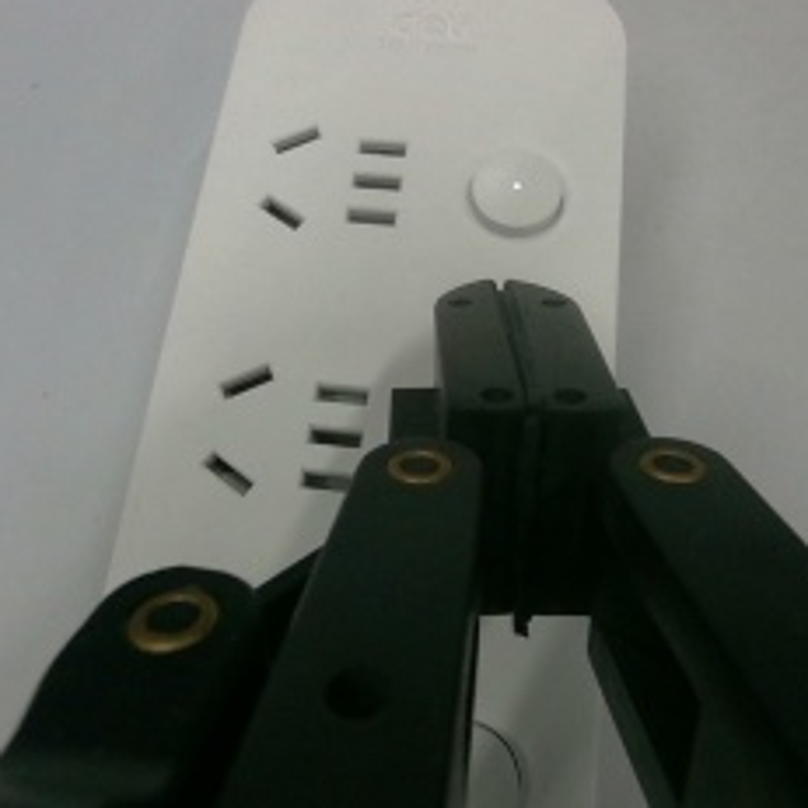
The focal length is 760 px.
depth of the round button
Use inches. A rough figure will do.

Around 5 inches

What depth would a depth sensor at the camera report for the power strip (inches)? A rough figure will do.

Around 5 inches

